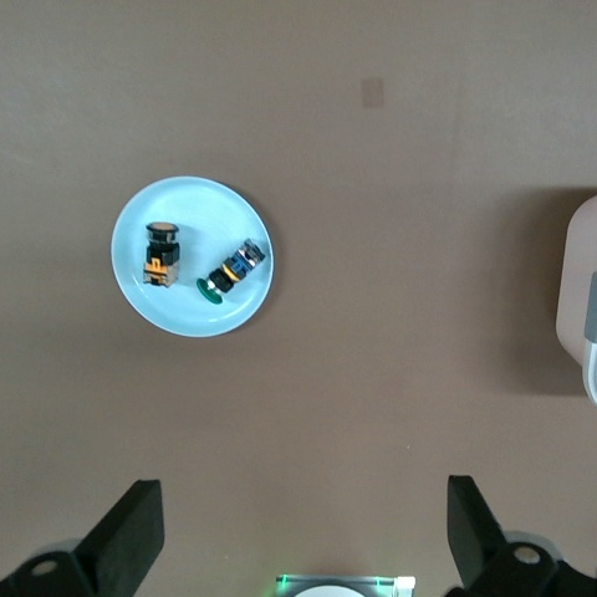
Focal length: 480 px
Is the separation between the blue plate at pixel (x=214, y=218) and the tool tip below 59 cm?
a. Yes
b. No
a
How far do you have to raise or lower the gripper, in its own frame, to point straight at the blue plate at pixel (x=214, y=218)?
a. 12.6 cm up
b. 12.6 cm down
a
